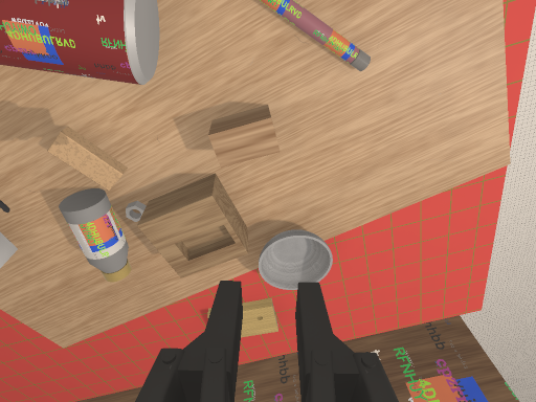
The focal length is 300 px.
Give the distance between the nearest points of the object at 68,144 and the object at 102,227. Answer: About 5 mm
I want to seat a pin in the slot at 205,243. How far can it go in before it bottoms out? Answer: About 14 mm
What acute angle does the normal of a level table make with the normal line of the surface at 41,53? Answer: About 33 deg
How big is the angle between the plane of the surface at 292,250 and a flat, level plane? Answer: About 0 deg
